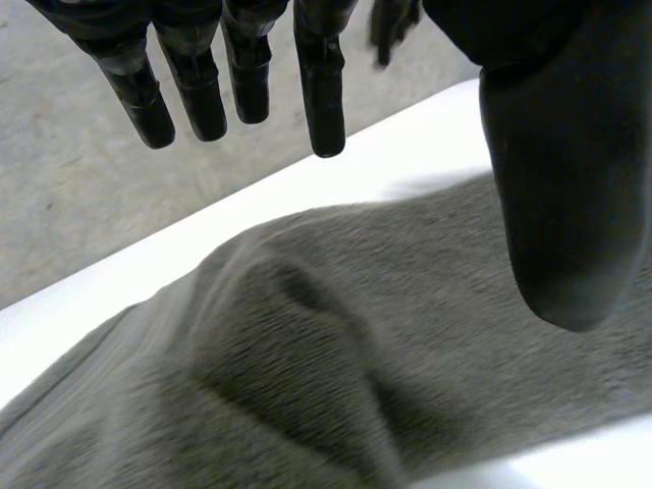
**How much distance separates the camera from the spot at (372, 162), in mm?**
554 mm.

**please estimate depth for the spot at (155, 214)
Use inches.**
24.9 in.

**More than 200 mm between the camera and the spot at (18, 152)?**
Yes.

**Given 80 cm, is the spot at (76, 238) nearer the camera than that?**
Yes.

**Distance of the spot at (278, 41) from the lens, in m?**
0.684 m.

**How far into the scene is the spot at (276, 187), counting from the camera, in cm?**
61.4 cm.

